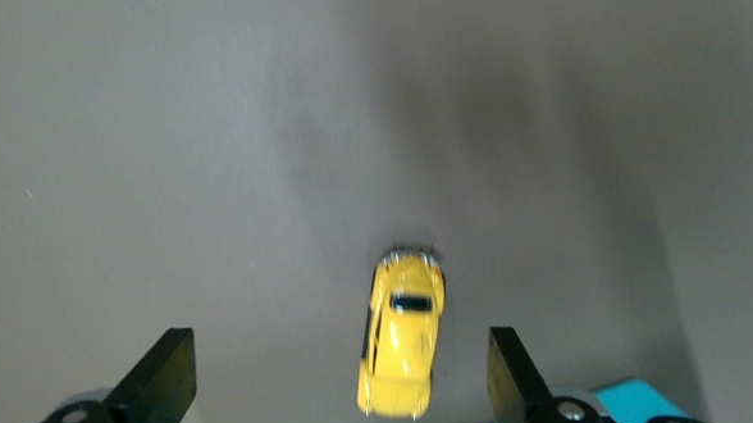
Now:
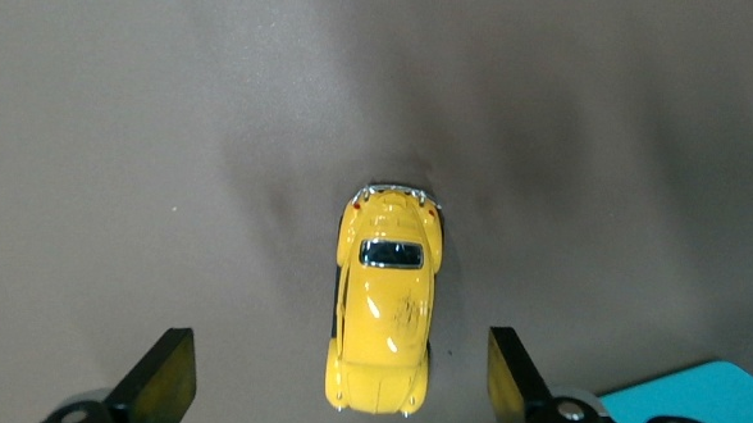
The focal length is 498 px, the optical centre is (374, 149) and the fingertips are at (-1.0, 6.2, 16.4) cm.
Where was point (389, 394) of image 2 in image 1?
[404, 401]
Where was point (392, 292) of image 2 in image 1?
[409, 330]
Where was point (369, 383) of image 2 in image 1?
[390, 394]
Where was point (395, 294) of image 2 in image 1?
[411, 331]
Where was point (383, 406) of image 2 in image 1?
[399, 411]
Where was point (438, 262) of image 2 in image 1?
[441, 308]
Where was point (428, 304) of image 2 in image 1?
[434, 338]
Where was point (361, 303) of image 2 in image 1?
[388, 336]
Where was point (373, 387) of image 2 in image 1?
[392, 397]
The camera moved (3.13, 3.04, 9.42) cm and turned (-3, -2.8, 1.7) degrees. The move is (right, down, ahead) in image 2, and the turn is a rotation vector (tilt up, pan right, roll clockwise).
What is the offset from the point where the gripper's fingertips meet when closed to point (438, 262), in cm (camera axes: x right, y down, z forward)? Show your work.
Same point in image 1: (441, 308)
Lens distortion: small
Without the rotation = (441, 308) rotated by (3, 2.8, -1.7) degrees = (469, 278)
Shift in x = 469 - 438 = 31 px
Pixels from centre = 469 - 374 = 95 px
Depth = (focal length * move right - pixels from centre * move ahead) / shift = (498 * 3.13 - 95 * 9.42) / 31 = (1558.74 - 894.9) / 31 = 663.84 / 31 = 21.4 cm
Right of the camera = (x - centre x) * depth / focal length = (438 - 374) * 21.4 / 498 = 2.8 cm
Down from the camera = (y - centre y) * depth / focal length = (262 - 149) * 21.4 / 498 = 4.9 cm
From the fingertips = (right, down, depth) - fingertips = (2.8, 4.9, 21.4) - (-1.0, 6.2, 16.4) = (3.8, -1.3, 5.0) cm
Would closing now pinch that exact spot? no
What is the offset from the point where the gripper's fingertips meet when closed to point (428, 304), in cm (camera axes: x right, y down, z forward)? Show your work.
Same point in image 1: (434, 338)
Lens distortion: small
Without the rotation = (434, 338) rotated by (3, 2.8, -1.7) degrees = (463, 308)
Shift in x = 463 - 428 = 35 px
Pixels from centre = 463 - 374 = 89 px
Depth = (focal length * move right - pixels from centre * move ahead) / shift = (498 * 3.13 - 89 * 9.42) / 35 = (1558.74 - 838.38) / 35 = 720.36 / 35 = 20.6 cm
Right of the camera = (x - centre x) * depth / focal length = (428 - 374) * 20.6 / 498 = 2.2 cm
Down from the camera = (y - centre y) * depth / focal length = (304 - 149) * 20.6 / 498 = 6.4 cm
From the fingertips = (right, down, depth) - fingertips = (2.2, 6.4, 20.6) - (-1.0, 6.2, 16.4) = (3.2, 0.2, 4.2) cm
Would closing now pinch that exact spot? no
